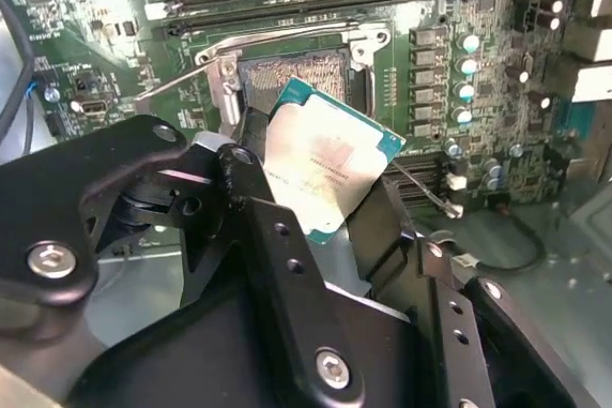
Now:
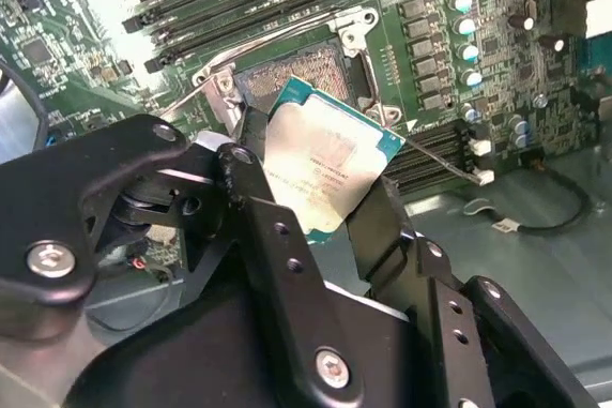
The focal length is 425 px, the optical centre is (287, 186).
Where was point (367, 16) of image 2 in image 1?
[380, 35]
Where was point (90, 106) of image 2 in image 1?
[81, 60]
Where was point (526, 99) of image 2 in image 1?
[505, 145]
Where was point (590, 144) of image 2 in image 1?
[549, 199]
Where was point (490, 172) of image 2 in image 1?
[460, 207]
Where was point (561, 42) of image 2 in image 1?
[547, 100]
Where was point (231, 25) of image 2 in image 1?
[247, 12]
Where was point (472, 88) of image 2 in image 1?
[460, 125]
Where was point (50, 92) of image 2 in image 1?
[41, 36]
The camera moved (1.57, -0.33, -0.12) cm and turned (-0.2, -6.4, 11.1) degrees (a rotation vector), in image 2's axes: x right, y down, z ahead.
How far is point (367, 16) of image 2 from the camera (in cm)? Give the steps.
In image 1: (380, 35)
Lens distortion: small
Without the rotation = (380, 35) rotated by (0.2, 6.4, -11.1) degrees = (399, 9)
Parallax in x = 399 − 367 = 32 px
Pixels from centre = 399 − 287 = 112 px
Depth = (focal length × move right − pixels from centre × move ahead) ÷ parallax = (425 × 1.57 − 112 × (-0.12)) ÷ 32 = (667.25 − (-13.44)) ÷ 32 = 680.69 ÷ 32 = 21.3 cm
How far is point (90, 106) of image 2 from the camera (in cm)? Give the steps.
In image 1: (81, 60)
Lens distortion: small
Without the rotation = (81, 60) rotated by (0.2, 6.4, -11.1) degrees = (117, 100)
Parallax in x = 117 − 90 = 27 px
Pixels from centre = 117 − 287 = -170 px
Depth = (focal length × move right − pixels from centre × move ahead) ÷ parallax = (425 × 1.57 − (-170) × (-0.12)) ÷ 27 = (667.25 − 20.4) ÷ 27 = 646.85 ÷ 27 = 24.0 cm
